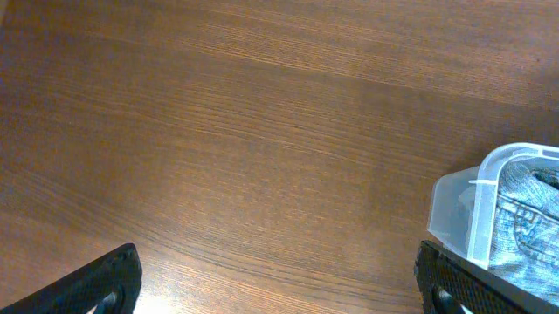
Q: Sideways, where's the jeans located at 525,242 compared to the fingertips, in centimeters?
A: right: 18.6 cm
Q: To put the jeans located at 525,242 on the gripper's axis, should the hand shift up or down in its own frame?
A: down
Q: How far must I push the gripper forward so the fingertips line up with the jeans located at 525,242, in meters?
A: 0.091 m
